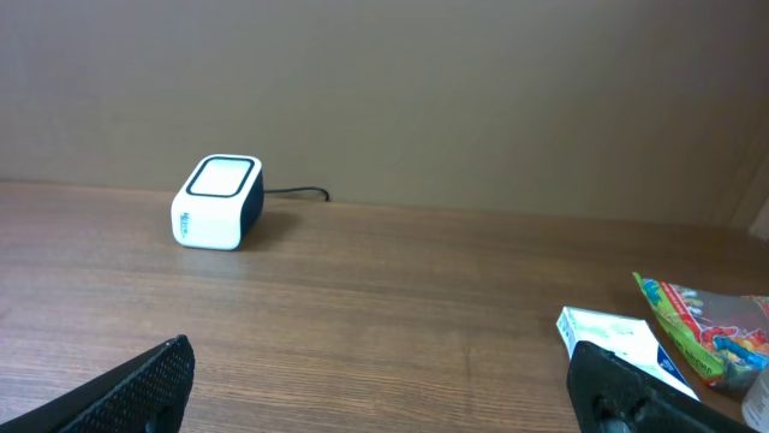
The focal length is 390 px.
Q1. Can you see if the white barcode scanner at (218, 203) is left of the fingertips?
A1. yes

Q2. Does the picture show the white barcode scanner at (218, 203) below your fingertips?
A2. no

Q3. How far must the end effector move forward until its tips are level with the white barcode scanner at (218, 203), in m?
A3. 0.366 m

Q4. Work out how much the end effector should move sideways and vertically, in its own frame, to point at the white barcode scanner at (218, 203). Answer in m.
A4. 0.202 m to the left and 0.114 m down

